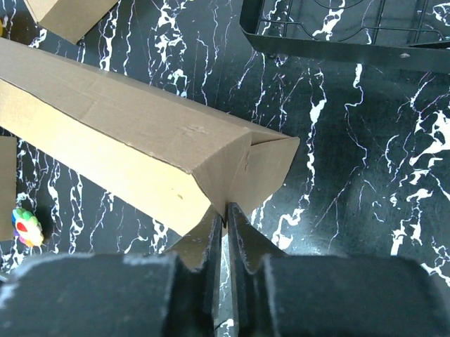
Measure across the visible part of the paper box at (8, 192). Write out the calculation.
Actual size ≈ 18.3 cm
Edges: (8, 137), (8, 239)
Size in pixels = 239 - 137 = 102 px
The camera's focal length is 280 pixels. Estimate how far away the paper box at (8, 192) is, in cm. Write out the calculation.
Distance = focal length * actual size / size in pixels = 280 * 18.3 / 102 = 50.2 cm
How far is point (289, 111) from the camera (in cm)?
32.3
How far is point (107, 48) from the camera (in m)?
0.418
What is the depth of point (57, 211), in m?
0.459
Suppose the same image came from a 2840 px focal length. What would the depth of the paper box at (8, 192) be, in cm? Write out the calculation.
Distance = focal length * actual size / size in pixels = 2840 * 18.3 / 102 = 509.5 cm
